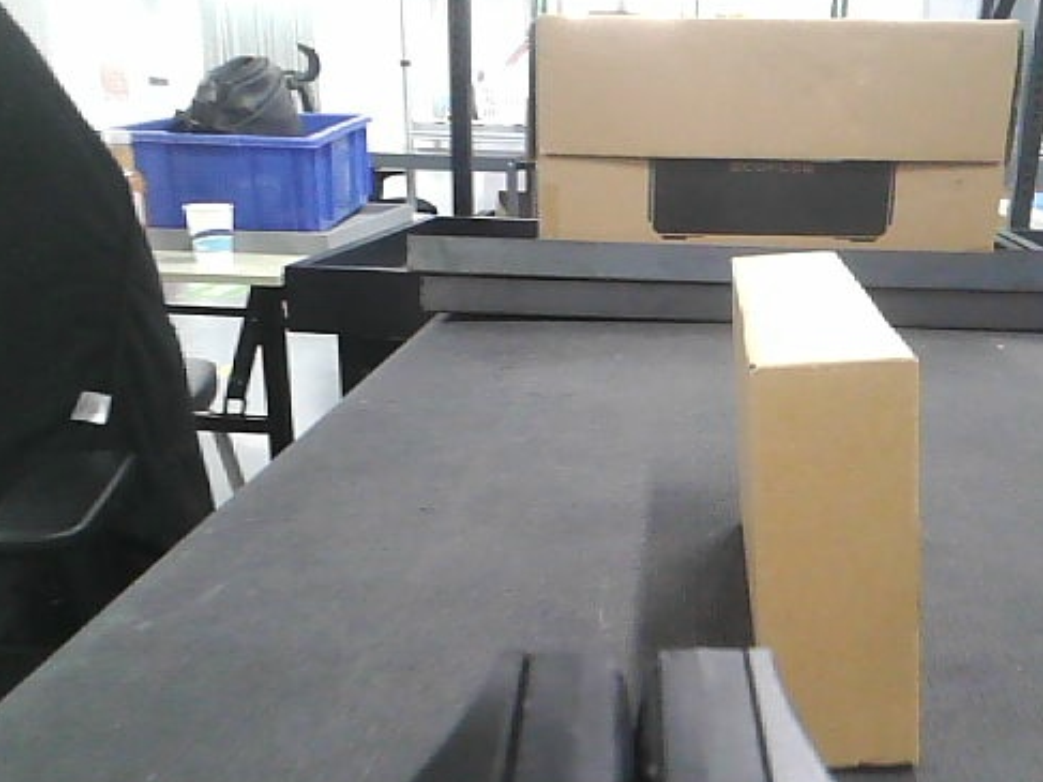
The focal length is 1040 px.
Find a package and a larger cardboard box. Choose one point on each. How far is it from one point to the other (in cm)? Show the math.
Package: pixel (825, 487), depth ≈ 34.7 cm
Larger cardboard box: pixel (776, 136), depth ≈ 105.9 cm
Difference across the image ≈ 32.4 cm
Depth difference = 105.9 - 34.7 = 71.2 cm
Distance = √(difference across the image² + depth difference²) = √(32.4² + 71.2²) = 78.2 cm
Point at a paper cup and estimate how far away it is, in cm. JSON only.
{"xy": [210, 223], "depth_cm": 173.5}
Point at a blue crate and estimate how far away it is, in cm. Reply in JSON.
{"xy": [251, 166], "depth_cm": 182.8}
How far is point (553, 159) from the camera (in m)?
1.074
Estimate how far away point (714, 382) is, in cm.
87.1
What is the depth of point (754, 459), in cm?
34.8
